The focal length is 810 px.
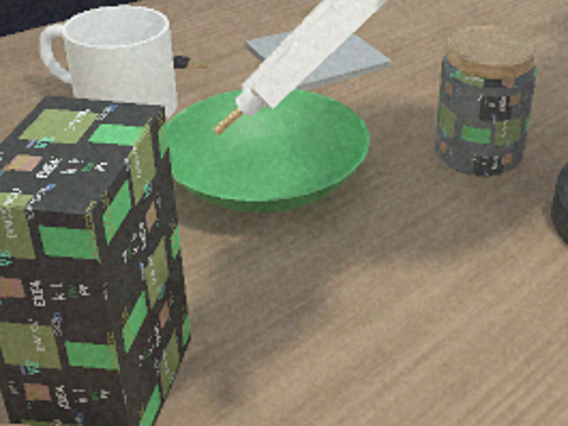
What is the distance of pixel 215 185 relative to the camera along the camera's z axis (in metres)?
0.653

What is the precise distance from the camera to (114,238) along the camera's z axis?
389 mm

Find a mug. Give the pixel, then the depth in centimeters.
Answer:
(116, 65), 68.7 centimeters

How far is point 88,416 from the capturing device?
443 mm

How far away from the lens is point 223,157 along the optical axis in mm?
682

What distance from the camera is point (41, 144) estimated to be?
40.2cm

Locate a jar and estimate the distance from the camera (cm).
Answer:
[485, 99], 60.5 cm

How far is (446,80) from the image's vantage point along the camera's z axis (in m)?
0.623

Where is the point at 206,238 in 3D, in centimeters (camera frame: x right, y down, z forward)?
(-5.3, 1.7, 60.9)

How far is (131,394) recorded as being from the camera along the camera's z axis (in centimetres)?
44.0

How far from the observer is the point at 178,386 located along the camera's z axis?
0.505 m
